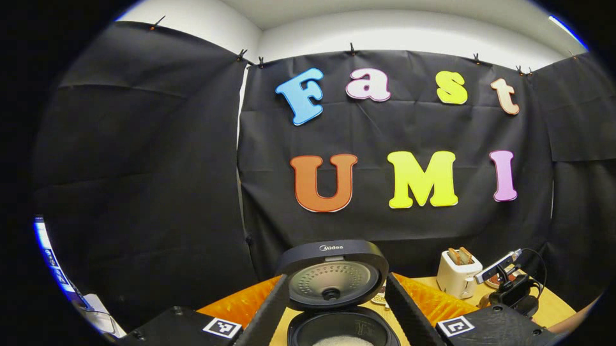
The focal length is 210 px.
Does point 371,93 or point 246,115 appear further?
point 246,115

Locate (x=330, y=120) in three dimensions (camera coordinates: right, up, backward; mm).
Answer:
(106, 301, -980)

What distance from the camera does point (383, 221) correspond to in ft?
2.875

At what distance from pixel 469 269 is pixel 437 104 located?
2.869ft

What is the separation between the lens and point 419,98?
86.2 cm

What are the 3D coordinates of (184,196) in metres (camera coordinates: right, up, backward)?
(-0.531, -0.096, -0.745)

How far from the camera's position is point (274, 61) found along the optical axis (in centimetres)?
108.0

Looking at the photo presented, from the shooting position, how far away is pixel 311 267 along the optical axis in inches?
12.78

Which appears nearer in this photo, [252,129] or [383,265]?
[383,265]

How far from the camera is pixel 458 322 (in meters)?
0.046

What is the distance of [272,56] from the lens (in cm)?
114.9

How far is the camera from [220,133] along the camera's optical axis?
93.8cm

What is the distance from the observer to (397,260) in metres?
0.824

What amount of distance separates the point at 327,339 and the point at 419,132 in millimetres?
1013

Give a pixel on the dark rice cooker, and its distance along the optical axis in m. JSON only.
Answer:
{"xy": [344, 334], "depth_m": 0.363}

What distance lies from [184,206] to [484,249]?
1.406 metres

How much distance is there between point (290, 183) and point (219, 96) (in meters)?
0.641
